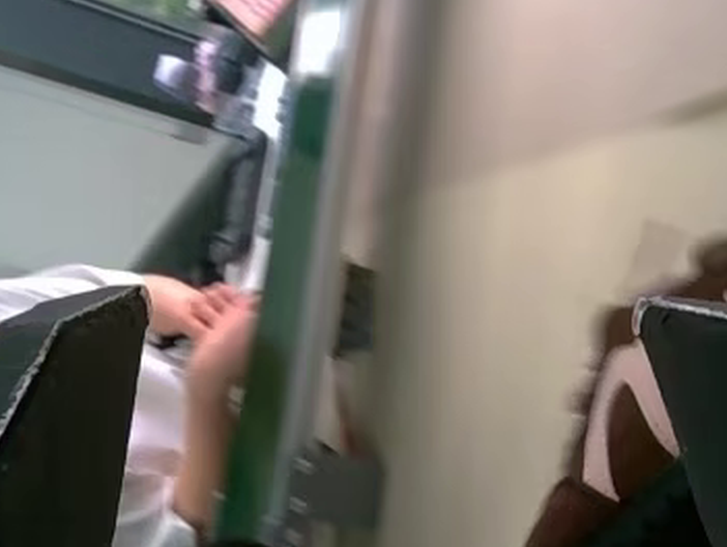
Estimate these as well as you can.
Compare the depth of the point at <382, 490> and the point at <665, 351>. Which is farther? The point at <382, 490> lies farther out.
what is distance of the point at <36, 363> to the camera 7.0 centimetres, roughly.
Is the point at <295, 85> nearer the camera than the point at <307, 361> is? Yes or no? No.
